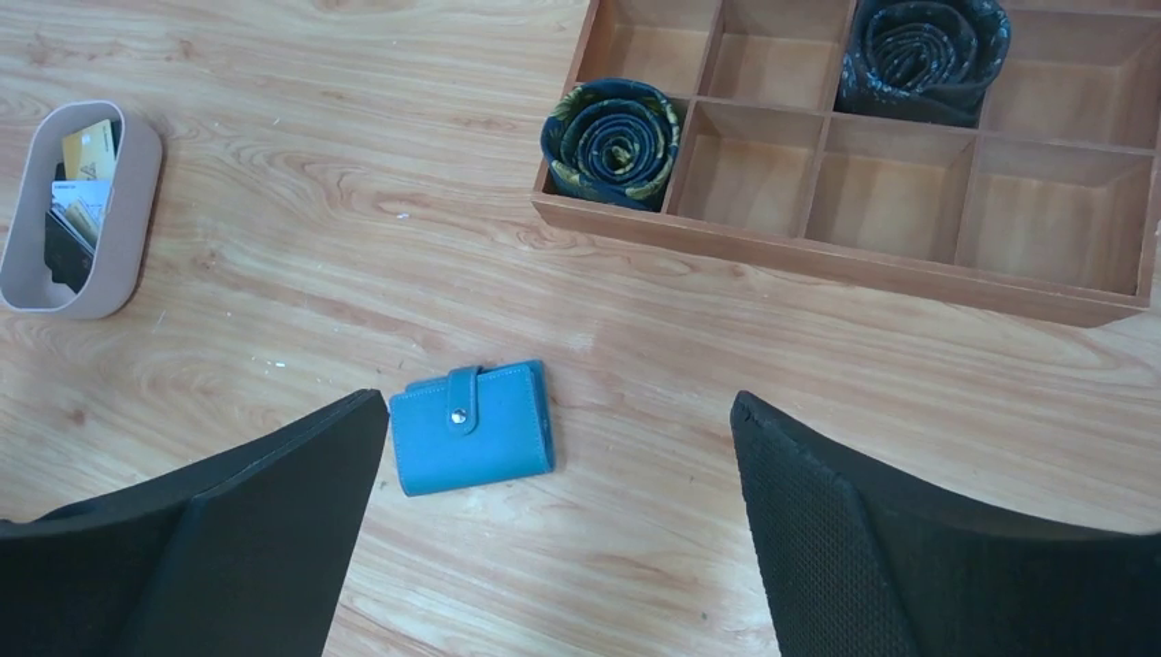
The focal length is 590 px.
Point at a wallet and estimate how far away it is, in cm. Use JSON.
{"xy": [470, 416], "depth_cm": 39.1}
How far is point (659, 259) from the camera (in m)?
0.413
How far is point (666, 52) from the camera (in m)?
0.440
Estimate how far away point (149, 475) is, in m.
0.469
